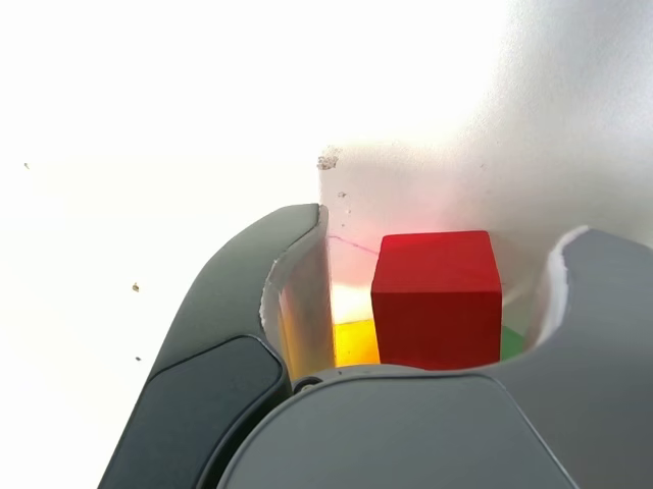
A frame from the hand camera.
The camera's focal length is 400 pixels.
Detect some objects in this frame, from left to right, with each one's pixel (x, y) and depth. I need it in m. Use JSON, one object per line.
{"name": "yellow block", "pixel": [355, 343], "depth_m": 0.184}
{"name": "red cube", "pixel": [437, 297], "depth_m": 0.123}

